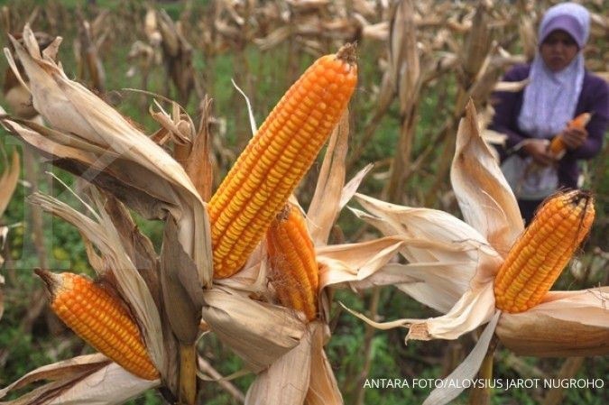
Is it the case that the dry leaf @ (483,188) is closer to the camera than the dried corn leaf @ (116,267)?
no

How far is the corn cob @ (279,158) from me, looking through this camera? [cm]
about 52.7 cm

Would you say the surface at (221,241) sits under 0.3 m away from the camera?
no

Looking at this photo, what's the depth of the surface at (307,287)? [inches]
about 23.3 in

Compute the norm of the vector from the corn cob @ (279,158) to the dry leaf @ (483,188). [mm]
about 231 mm

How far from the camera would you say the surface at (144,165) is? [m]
about 0.540 m

